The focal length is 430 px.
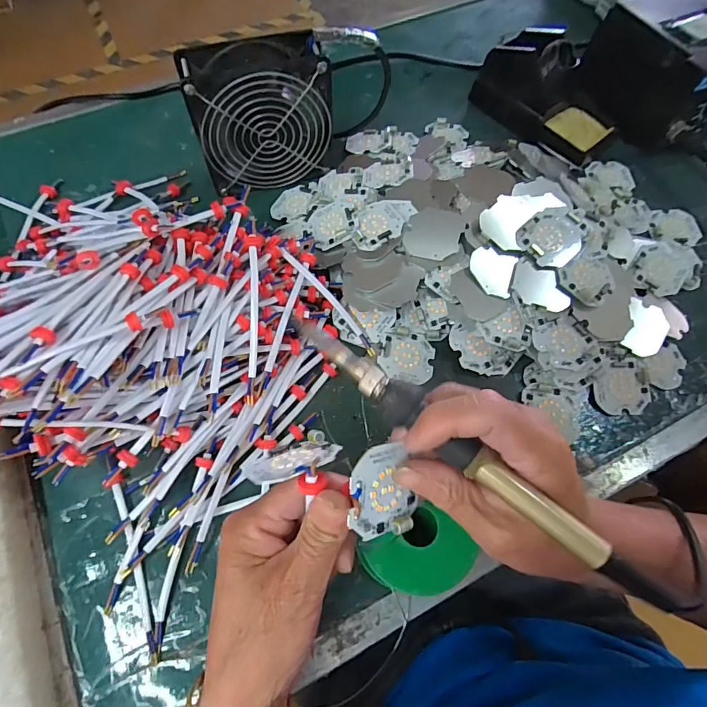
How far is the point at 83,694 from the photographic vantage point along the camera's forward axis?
26.5 cm

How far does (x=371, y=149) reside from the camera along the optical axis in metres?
0.45

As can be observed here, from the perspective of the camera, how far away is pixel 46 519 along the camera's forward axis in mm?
304

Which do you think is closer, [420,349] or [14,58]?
[420,349]

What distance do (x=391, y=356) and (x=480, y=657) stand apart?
0.25 metres

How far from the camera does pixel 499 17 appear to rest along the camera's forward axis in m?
0.57

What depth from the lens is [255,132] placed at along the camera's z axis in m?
0.37

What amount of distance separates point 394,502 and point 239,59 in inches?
13.88

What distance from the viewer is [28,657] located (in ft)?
0.83

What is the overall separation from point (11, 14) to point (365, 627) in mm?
2618

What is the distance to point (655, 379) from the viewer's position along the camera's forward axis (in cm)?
35.9

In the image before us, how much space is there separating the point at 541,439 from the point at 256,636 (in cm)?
15.2

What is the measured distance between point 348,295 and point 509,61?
31.0cm

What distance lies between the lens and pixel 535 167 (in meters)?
0.41

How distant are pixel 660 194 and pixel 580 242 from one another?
0.16m

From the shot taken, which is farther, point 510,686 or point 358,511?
point 510,686

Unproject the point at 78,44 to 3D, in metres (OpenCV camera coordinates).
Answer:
(-1.018, -1.143, 1.589)

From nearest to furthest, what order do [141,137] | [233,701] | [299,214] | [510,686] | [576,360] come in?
[233,701] → [510,686] → [576,360] → [299,214] → [141,137]

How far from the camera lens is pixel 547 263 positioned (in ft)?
1.15

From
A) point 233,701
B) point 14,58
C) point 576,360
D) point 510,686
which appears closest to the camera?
point 233,701

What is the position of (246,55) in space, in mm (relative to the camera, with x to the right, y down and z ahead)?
(-85, -237, 342)

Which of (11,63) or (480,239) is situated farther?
(11,63)

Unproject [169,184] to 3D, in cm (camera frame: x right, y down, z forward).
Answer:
(-18.0, -16.6, 42.1)
